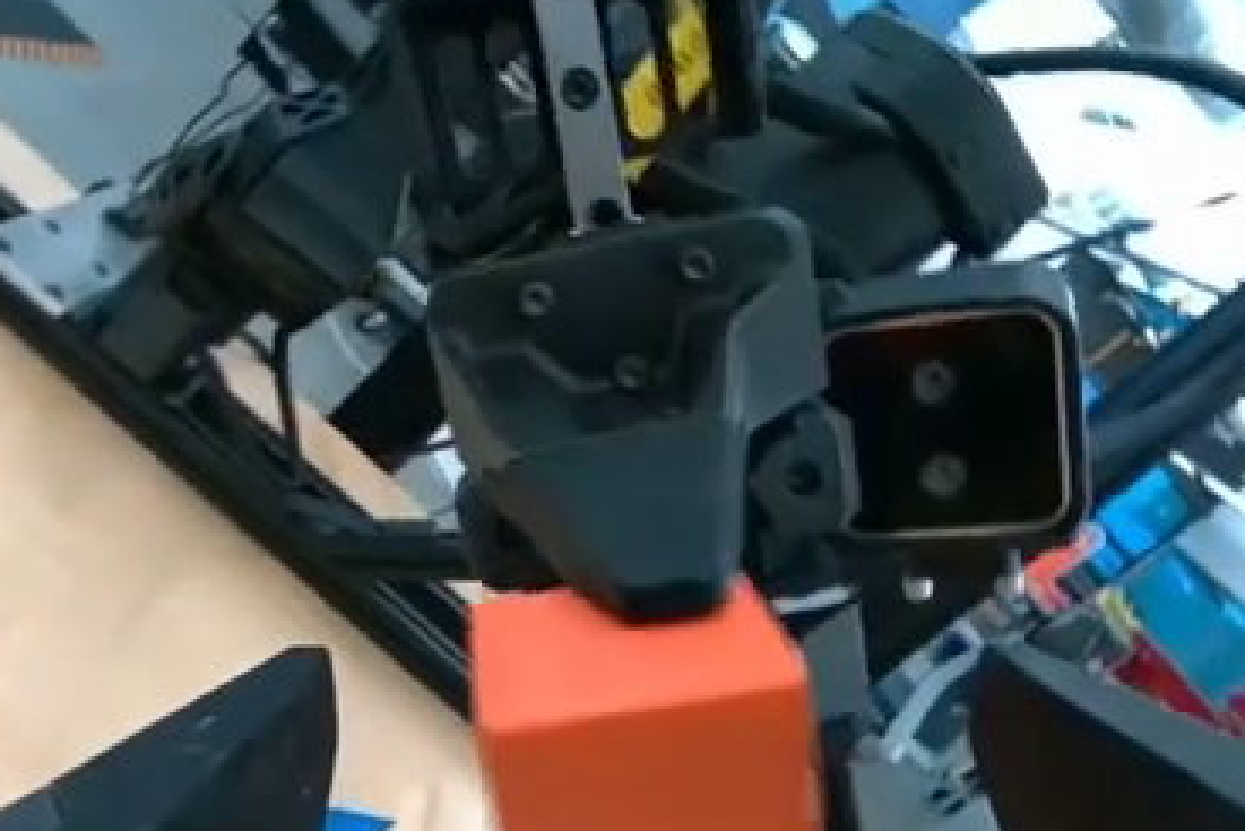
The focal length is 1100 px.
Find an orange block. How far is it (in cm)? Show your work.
Position in the image: (646, 724)
Edge pixels: (492, 792), (814, 742)
Size in the image = √((814 - 492)² + (792 - 742)²) = 326 px
Actual size ≈ 3.0 cm
Depth = focal length × actual size / size in the image = 1100 × 3.0 / 326 = 10.1 cm
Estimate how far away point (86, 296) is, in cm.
52.2
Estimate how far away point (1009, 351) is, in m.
0.20
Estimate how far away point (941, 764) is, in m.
3.18
